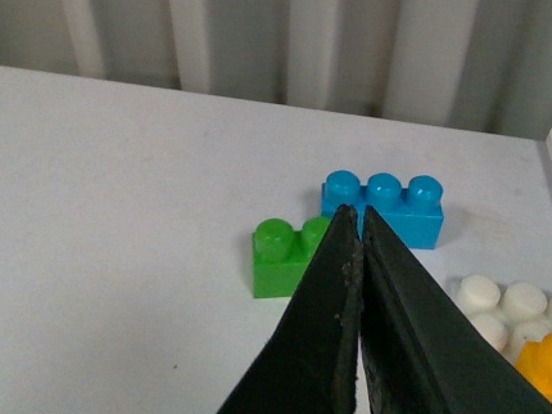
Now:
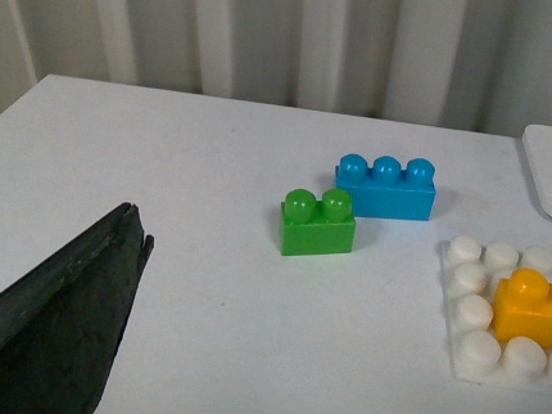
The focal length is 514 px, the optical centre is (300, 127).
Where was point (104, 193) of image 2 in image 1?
[44, 216]
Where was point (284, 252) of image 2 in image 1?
[256, 294]
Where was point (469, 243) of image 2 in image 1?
[484, 287]
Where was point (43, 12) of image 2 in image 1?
out of view
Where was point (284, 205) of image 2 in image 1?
[255, 238]
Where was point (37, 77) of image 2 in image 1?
out of view
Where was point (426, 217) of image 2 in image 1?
[432, 246]
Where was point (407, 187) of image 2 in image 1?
[409, 211]
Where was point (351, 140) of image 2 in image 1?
[344, 145]
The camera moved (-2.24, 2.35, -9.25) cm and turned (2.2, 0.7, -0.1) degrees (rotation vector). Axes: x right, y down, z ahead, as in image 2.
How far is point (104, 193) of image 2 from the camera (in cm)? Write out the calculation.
In image 1: (44, 216)
Lens distortion: small
With the camera's turn undone = (44, 216) rotated by (-2.2, -0.7, 0.1) degrees = (34, 237)
Disparity in x = 34 − 104 = -70 px
Pixels from centre = 34 − 300 = -266 px
Depth = (focal length × move right − pixels from centre × move ahead) / disparity = (514 × (-2.24) − (-266) × (-9.25)) / (-70) = (-1151.36 − 2460.5) / (-70) = -3611.86 / (-70) = 51.6 cm
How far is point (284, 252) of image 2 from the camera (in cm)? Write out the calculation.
In image 1: (256, 294)
Lens distortion: small
With the camera's turn undone = (256, 294) rotated by (-2.2, -0.7, 0.1) degrees = (249, 316)
Disparity in y = 316 − 252 = 64 px
Pixels from centre = 316 − 127 = 189 px
Depth = (focal length × move down − pixels from centre × move ahead) / disparity = (514 × 2.35 − 189 × (-9.25)) / 64 = (1207.9 − (-1748.25)) / 64 = 2956.15 / 64 = 46.2 cm
